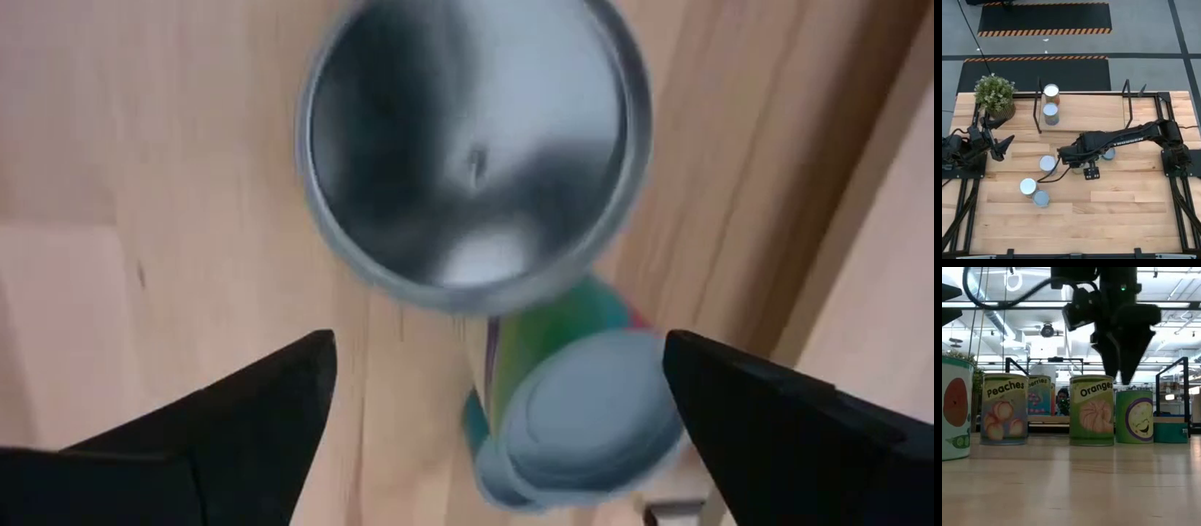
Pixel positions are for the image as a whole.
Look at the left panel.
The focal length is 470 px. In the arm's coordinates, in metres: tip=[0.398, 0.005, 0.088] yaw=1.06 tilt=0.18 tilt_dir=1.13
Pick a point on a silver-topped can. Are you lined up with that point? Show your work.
Silver-topped can: pixel (475, 147)
Going straight down, the gripper lands at: (449, 229)
Error right in the picture ≈ -0.009 m (measured in the arm's xy plane; from this camera angle, the point appears right of the landing spot)
Error up in the picture ≈ 0.044 m
Picture right, in the arm's axes = (cos(yaw), sin(yaw)) = (cos(1.06), sin(1.06)) = (0.489, 0.872)
Picture up, in the arm's axes = (-sin(yaw), cos(yaw)) = (-0.872, 0.489)
Move = error right × picture right + error up × picture up = -0.009 × (0.489, 0.872) + 0.044 × (-0.872, 0.489) = (-0.043, 0.014) m
Target = tip + move = (0.398, 0.005) + (-0.043, 0.014) = (0.355, 0.019) m
Distance to move = √((-0.043)² + 0.014²) = 0.045 m
Lined up (within 0.02 m)? 0.045 ≥ 0.02, so no
